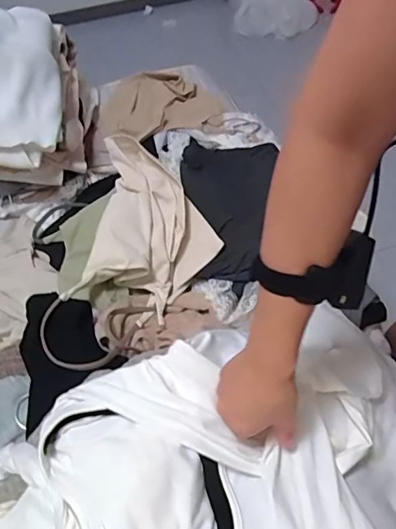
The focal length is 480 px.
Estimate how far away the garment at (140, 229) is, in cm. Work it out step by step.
Endpoints: (126, 134), (71, 297)
Real span ≈ 26.2 cm
Apparent span = √((126 - 71)² + (297 - 134)²) = 172 px
Depth = focal length × real span / apparent span = 480 × 26.2 / 172 = 73.1 cm
